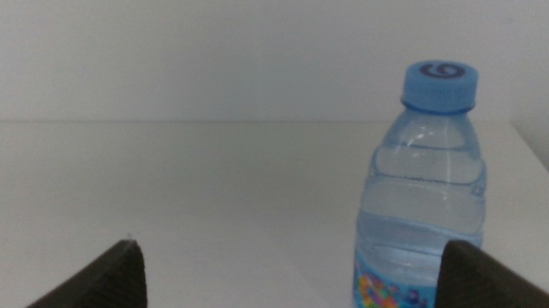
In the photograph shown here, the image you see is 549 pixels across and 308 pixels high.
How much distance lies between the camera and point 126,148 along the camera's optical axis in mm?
522

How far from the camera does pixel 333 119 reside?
56.5 cm

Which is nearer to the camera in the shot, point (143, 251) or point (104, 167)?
point (143, 251)

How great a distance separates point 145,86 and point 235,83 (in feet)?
0.349

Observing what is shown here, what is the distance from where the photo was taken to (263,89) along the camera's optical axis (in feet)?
1.803

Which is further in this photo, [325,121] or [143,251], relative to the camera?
[325,121]

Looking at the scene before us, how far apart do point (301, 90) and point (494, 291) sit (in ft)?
1.528

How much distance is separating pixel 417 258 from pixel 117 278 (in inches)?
7.09

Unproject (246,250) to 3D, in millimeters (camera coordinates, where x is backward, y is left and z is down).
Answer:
(-375, 22, 75)

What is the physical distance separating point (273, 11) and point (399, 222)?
32.4cm

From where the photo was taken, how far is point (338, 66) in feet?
1.736

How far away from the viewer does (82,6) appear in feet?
1.676

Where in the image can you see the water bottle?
(420, 207)

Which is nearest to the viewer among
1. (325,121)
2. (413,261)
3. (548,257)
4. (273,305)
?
(413,261)

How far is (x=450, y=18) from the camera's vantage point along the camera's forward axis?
0.495 metres

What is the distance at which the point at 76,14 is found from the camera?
0.516m

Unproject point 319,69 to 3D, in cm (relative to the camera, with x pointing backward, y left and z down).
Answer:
(-53.3, -5.0, -9.4)

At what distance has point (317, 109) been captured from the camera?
1.836 ft
